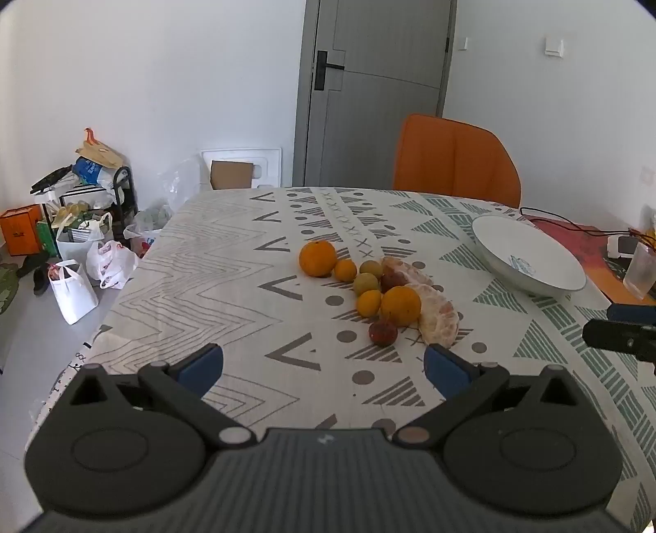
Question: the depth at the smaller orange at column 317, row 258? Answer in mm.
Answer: ~331 mm

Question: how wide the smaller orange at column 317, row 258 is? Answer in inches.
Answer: ~1.6 in

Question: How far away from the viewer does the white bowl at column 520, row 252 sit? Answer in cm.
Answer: ~43.6 cm

